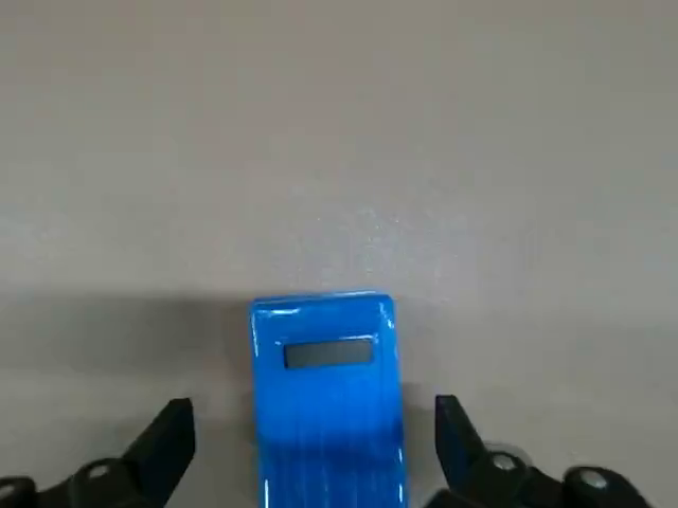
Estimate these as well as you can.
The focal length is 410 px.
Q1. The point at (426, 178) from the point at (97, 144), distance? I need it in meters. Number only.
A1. 0.141

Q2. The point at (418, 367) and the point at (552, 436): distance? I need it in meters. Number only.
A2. 0.066

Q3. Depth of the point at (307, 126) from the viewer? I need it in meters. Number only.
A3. 0.179

